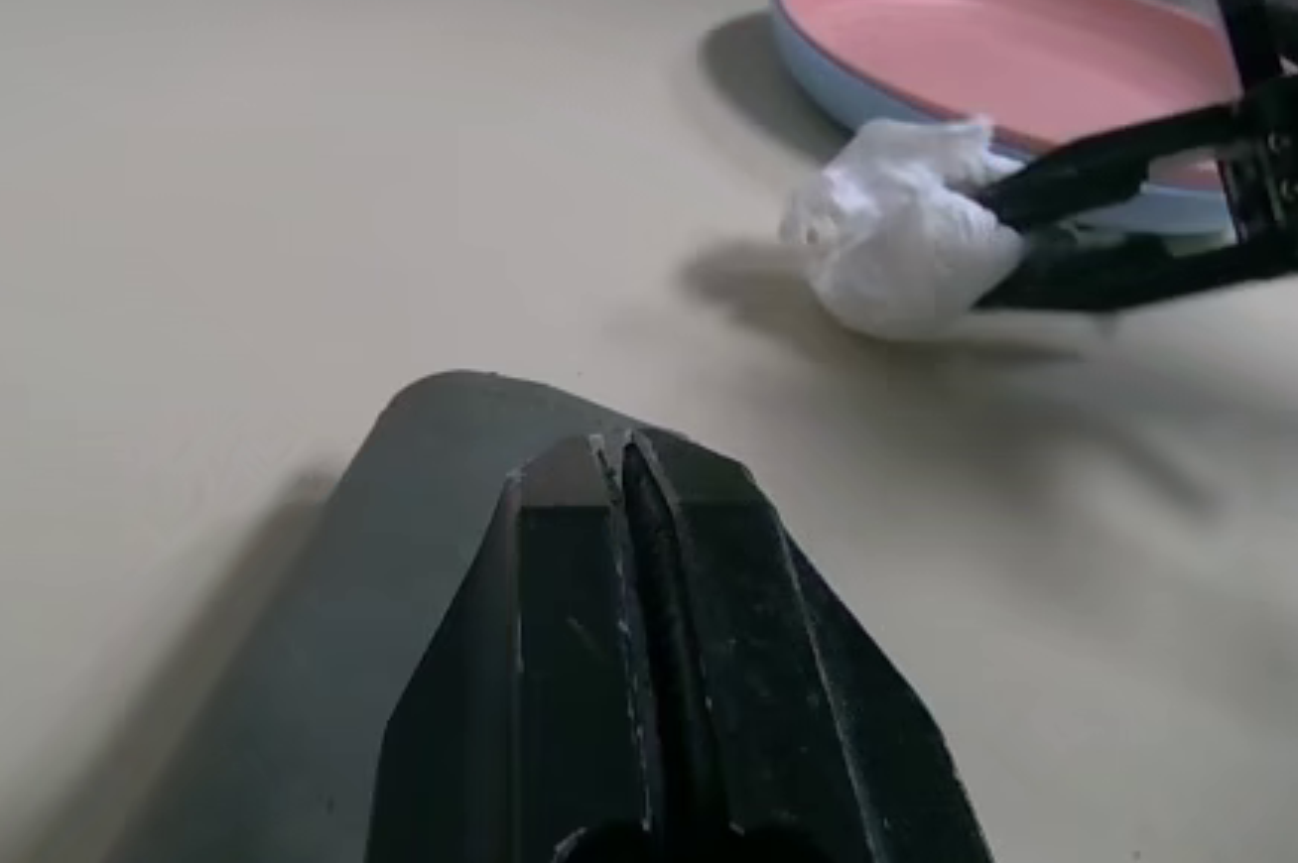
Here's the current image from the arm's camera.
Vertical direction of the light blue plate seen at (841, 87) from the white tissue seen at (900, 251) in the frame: up
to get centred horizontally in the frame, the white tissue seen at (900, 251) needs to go left.
